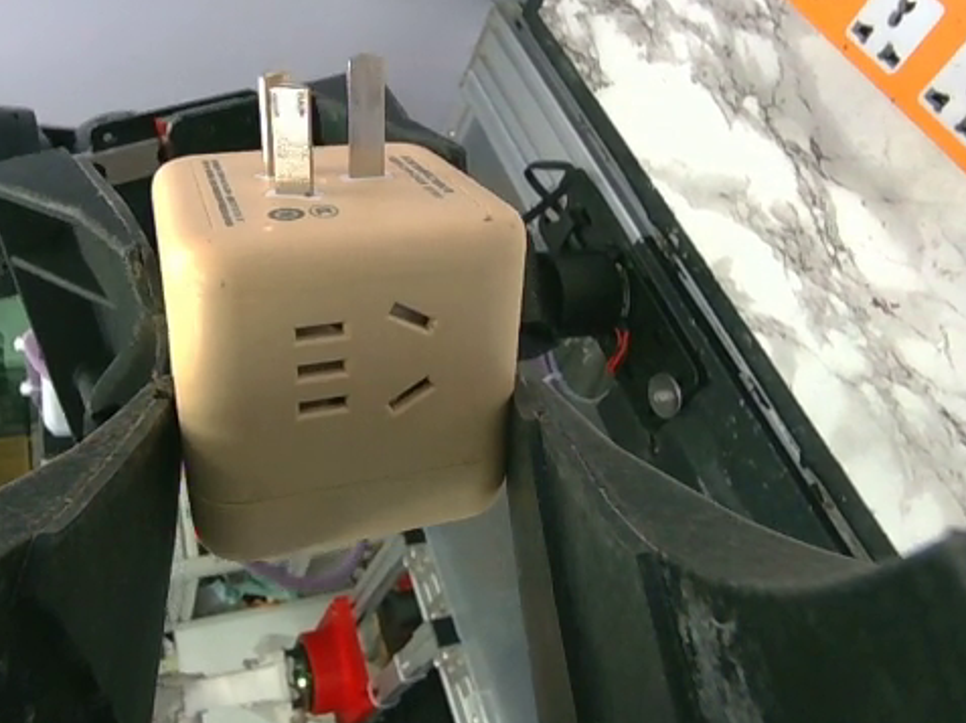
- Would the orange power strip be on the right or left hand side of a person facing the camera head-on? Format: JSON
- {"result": "left"}
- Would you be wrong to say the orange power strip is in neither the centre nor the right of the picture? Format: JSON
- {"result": "yes"}
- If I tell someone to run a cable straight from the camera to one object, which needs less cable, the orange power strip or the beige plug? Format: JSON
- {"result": "the beige plug"}
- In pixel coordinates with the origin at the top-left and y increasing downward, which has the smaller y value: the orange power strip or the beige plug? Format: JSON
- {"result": "the orange power strip"}
